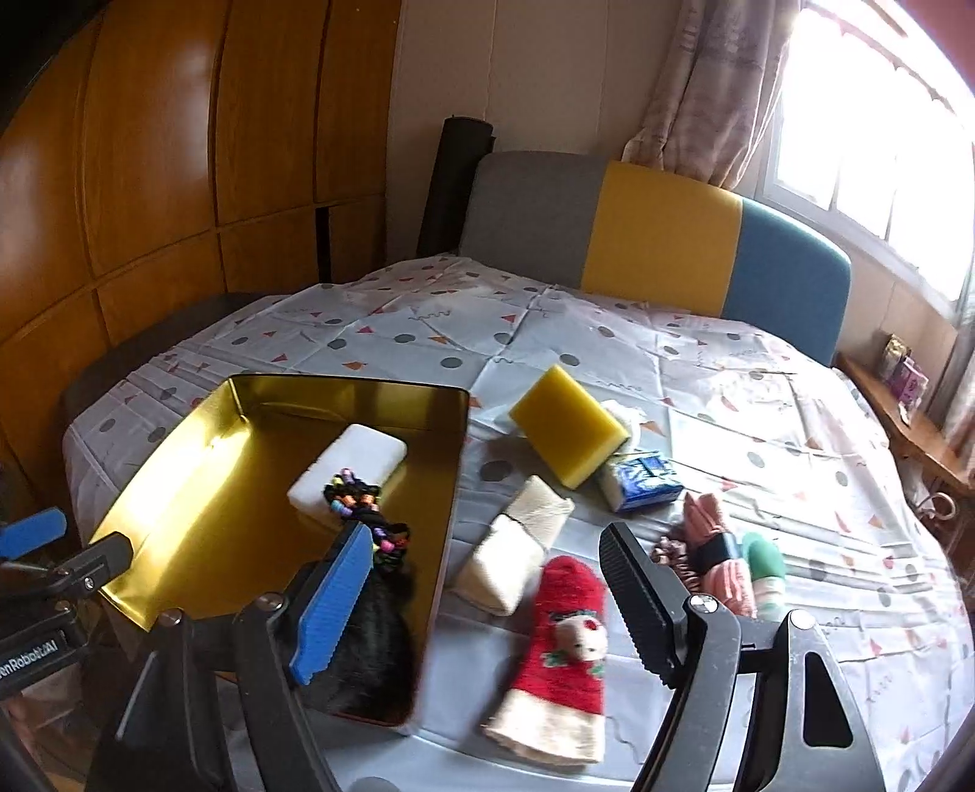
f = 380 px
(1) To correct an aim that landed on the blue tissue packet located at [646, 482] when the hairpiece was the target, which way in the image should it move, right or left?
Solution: left
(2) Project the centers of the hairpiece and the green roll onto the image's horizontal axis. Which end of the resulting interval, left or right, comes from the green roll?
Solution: right
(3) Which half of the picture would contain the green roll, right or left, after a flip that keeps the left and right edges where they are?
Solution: right
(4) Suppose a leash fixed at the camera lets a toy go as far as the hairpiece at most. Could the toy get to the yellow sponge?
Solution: no
